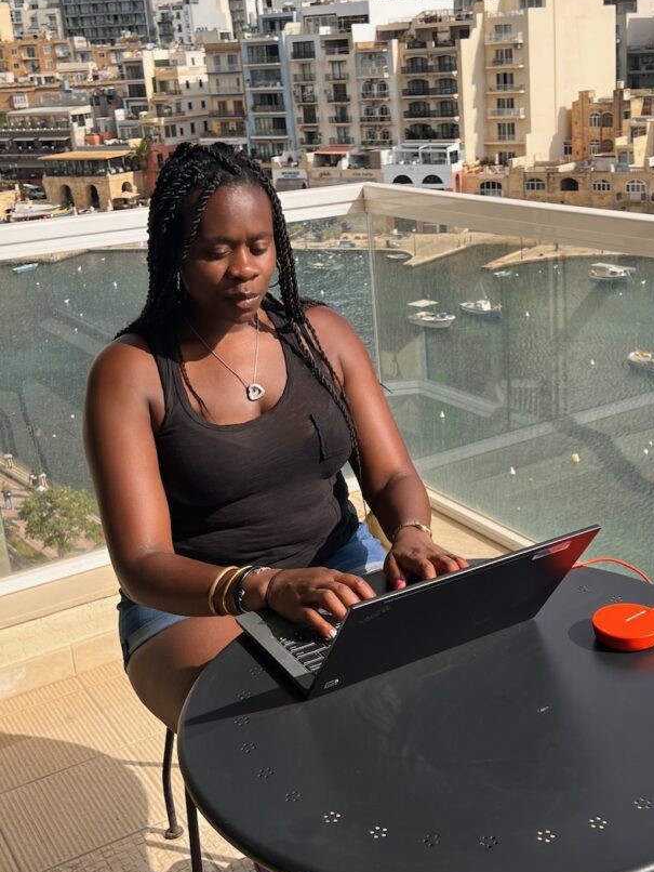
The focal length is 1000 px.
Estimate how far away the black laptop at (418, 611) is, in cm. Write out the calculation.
Edge pixels: (238, 621), (599, 531)
Physical span ≈ 35.0 cm
Span in the image = √((599 − 238)² + (621 − 531)²) = 372 px
Depth = focal length × physical span / span in the image = 1000 × 35.0 / 372 = 94.1 cm
